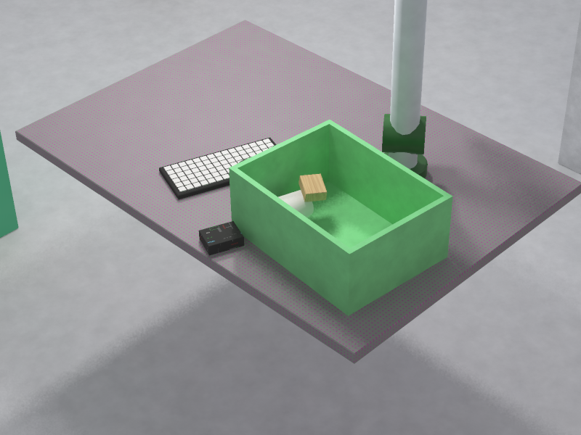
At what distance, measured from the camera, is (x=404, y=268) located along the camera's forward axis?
2.638 m

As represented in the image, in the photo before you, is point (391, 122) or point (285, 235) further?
point (391, 122)

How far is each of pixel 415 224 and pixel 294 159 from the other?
388 mm

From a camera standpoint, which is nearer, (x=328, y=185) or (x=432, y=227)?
(x=432, y=227)

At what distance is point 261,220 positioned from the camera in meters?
2.704

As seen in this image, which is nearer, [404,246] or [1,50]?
[404,246]

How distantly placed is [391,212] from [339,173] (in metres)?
0.181

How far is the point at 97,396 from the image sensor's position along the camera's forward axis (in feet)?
11.107

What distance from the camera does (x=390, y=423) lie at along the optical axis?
3.294m

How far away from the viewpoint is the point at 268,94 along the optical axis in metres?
3.281

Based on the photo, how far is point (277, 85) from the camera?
10.877 ft

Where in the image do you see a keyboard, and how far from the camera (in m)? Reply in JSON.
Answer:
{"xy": [209, 169], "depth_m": 2.981}

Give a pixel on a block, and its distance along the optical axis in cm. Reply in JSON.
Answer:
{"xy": [312, 188], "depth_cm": 277.1}

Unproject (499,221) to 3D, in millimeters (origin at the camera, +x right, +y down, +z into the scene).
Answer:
(484, 9, 2832)

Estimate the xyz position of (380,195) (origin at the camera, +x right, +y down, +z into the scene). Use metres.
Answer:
(0.208, -0.051, 2.812)

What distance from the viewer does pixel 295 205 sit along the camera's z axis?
2.761m

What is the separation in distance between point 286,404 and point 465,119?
156.3cm

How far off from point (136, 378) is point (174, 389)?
0.119 metres

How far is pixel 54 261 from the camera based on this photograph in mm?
3853
